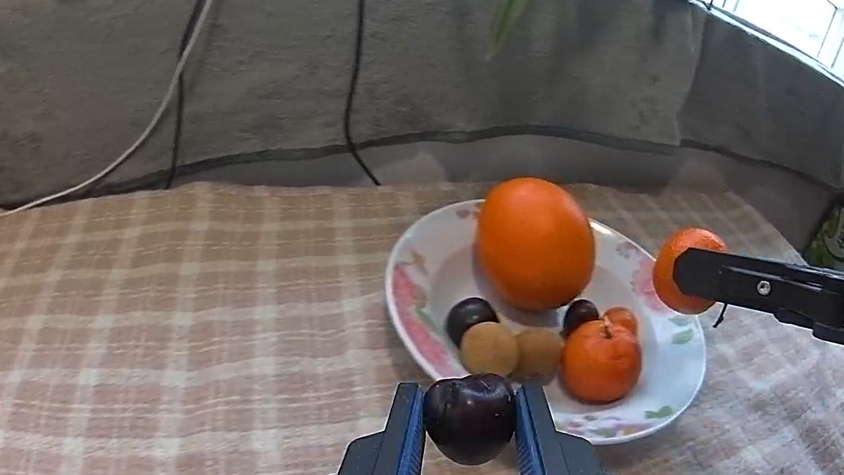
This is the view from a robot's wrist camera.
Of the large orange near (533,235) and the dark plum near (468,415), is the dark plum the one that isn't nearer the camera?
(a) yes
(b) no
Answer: (b) no
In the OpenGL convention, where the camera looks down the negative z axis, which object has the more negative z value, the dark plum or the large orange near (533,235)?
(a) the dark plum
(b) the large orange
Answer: (b) the large orange
